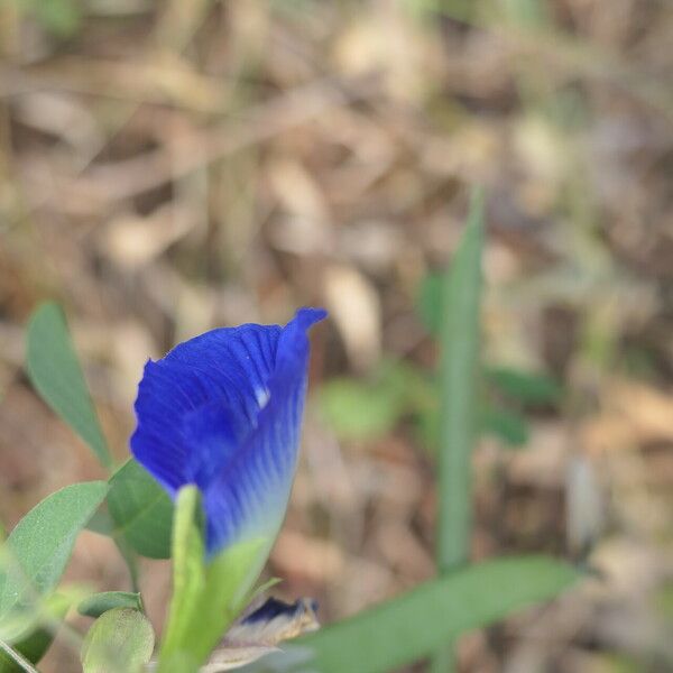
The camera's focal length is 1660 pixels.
(1) Depth ordering question: the small green leaflet seen at (62, 377) in front of the blue flower relative to the camera? True or false?
Solution: false
(2) Kindly provide the distance between the blue flower seen at (228, 423) and the small green leaflet seen at (62, 377). (Unit: m) Number only.
Solution: 0.06
(3) Is the spot at (154, 368) nearer than 0.1m to the camera or not? True or false?
Solution: false
(4) Depth to the spot at (218, 343), please. (Unit: m) Number only.
Solution: 0.25
